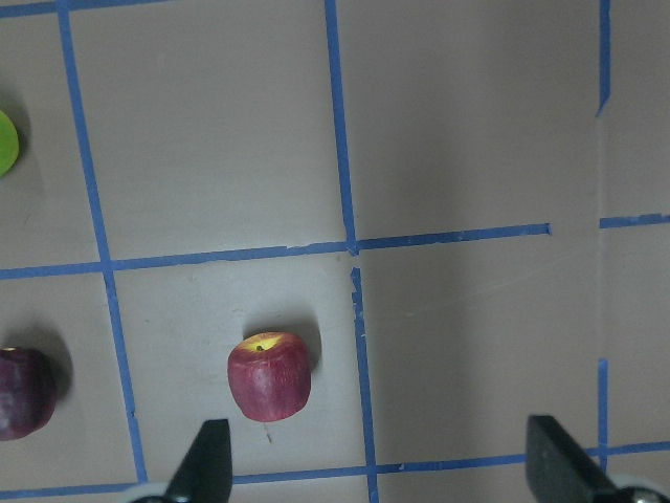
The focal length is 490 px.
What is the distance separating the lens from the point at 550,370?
49.1cm

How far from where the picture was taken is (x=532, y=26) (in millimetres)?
438

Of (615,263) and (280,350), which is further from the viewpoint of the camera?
(615,263)

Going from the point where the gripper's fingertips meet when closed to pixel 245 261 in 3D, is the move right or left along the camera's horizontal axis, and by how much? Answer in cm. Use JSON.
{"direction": "left", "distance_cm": 10.3}

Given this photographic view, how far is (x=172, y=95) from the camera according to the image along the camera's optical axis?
449 mm

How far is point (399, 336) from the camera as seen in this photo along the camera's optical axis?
48.7cm

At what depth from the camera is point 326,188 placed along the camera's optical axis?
46.3 cm

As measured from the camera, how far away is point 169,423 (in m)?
0.504

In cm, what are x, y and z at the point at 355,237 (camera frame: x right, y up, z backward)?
(1.7, 1.6, -47.1)

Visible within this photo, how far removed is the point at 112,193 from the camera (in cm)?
46.5

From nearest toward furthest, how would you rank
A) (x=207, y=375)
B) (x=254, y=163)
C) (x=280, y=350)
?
1. (x=280, y=350)
2. (x=254, y=163)
3. (x=207, y=375)

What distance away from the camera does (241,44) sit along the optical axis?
0.442m

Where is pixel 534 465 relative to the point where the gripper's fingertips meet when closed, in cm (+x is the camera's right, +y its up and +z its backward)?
(4.4, -0.4, 2.0)

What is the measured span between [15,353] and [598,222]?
56.6cm

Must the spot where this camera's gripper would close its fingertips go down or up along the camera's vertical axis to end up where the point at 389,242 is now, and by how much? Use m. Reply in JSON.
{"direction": "up", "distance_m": 0.068}

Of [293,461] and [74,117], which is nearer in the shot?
[74,117]

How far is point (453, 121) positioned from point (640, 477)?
0.420 m

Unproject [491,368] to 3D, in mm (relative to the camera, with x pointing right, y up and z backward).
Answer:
(155, -116, -491)

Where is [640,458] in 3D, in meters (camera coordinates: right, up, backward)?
(0.316, -0.214, -0.505)

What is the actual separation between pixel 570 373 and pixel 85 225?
0.503 meters

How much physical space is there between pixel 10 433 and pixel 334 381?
302 millimetres

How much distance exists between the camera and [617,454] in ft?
1.657

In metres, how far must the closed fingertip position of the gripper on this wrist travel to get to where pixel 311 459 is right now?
0.385

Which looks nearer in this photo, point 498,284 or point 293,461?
point 498,284

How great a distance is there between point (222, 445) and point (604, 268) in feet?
1.472

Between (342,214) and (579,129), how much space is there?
9.23 inches

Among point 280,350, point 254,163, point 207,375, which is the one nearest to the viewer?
point 280,350
